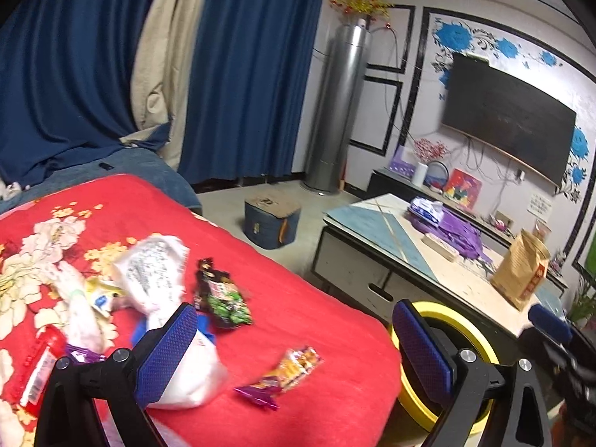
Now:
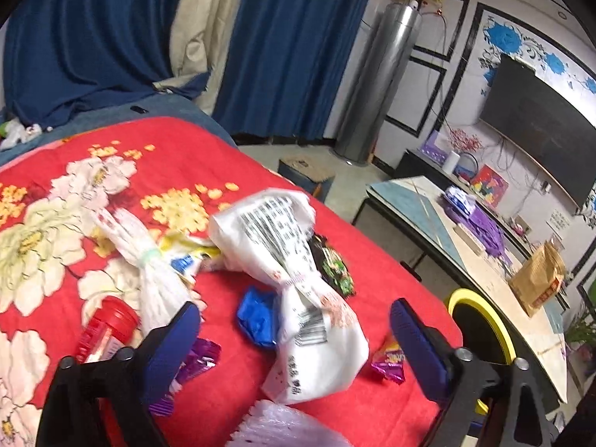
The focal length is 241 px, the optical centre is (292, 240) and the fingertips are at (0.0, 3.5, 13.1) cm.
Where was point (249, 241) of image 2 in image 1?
[128, 280]
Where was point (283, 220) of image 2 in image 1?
[149, 261]
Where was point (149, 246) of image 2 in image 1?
[75, 288]
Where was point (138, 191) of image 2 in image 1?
[83, 246]
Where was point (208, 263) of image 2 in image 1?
[120, 300]
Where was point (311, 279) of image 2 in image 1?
[163, 308]
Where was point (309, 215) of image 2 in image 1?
[180, 254]
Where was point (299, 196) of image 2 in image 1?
[170, 238]
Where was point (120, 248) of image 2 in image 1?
[59, 291]
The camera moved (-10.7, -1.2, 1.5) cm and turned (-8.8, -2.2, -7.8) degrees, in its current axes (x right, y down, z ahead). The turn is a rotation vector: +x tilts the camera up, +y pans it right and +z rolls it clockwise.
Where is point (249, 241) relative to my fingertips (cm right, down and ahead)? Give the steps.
In image 1: (128, 280)
Lens distortion: too large to triangulate
Depth: about 16.2 cm
Right of the camera = (x - centre x) * depth / focal length = (249 - 292) * 16.2 / 241 = -2.9 cm
Down from the camera = (y - centre y) * depth / focal length = (241 - 240) * 16.2 / 241 = 0.1 cm
Offset = (right, down, depth) - fingertips = (-2.9, 0.1, 16.2) - (0.0, 3.5, 13.1) = (-2.9, -3.4, 3.1) cm
Between the fingers? no
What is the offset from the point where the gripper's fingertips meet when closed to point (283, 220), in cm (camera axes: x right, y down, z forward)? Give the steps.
In image 1: (149, 261)
Lens distortion: too large to triangulate
Depth: about 16.8 cm
Right of the camera = (x - centre x) * depth / focal length = (283 - 292) * 16.8 / 241 = -0.6 cm
Down from the camera = (y - centre y) * depth / focal length = (220 - 240) * 16.8 / 241 = -1.4 cm
Offset = (right, down, depth) - fingertips = (-0.6, -1.4, 16.8) - (0.0, 3.5, 13.1) = (-0.6, -4.9, 3.7) cm
Between the fingers? no
